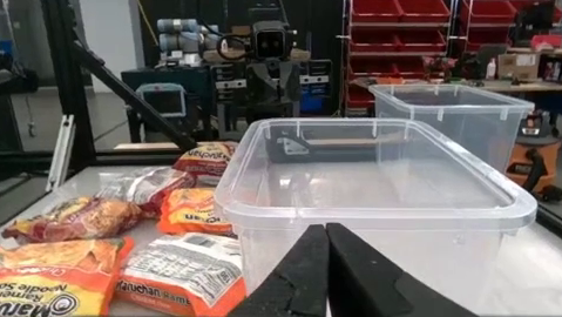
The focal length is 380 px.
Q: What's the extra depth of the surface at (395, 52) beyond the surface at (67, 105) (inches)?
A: 135.7
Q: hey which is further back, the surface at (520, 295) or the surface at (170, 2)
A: surface at (170, 2)
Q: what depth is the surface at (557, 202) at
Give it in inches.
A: 99.1
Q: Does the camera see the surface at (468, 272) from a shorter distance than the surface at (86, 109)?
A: yes
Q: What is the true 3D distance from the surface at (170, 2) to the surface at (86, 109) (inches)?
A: 163.7
